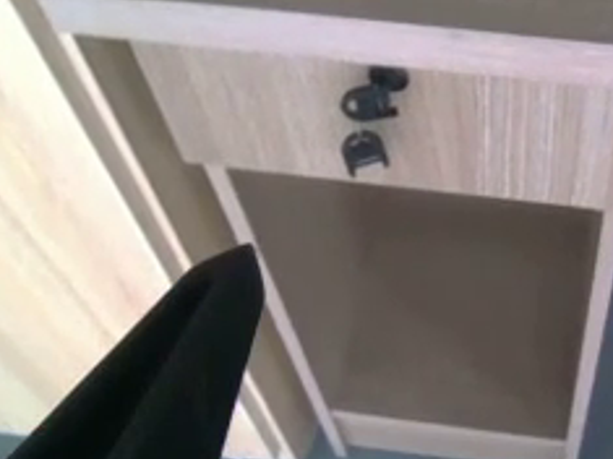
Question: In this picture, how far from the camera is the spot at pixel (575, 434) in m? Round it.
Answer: 0.87 m.

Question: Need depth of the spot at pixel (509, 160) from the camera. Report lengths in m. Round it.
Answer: 0.52 m.

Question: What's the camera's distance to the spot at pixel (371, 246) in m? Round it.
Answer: 1.05 m.

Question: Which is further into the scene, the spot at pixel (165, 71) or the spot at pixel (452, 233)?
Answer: The spot at pixel (452, 233).

